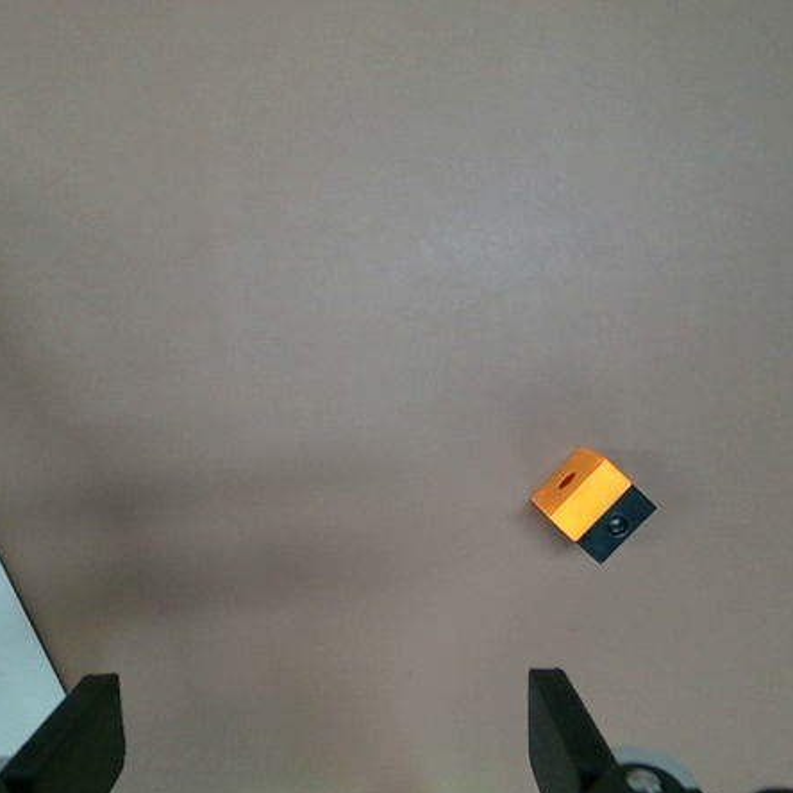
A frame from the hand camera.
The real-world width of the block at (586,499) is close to 0.09 m.
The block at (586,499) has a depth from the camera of 0.59 m.
